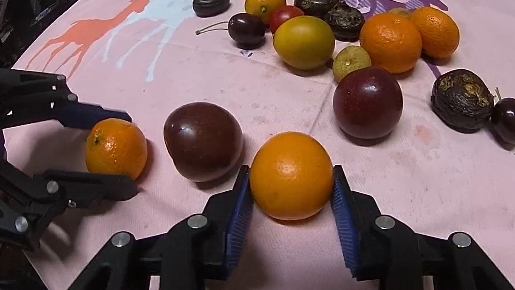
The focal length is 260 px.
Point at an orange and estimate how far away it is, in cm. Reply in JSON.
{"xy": [290, 175], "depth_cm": 9.8}
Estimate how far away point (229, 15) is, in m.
0.245
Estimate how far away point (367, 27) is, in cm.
16.9
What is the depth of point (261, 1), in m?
0.204
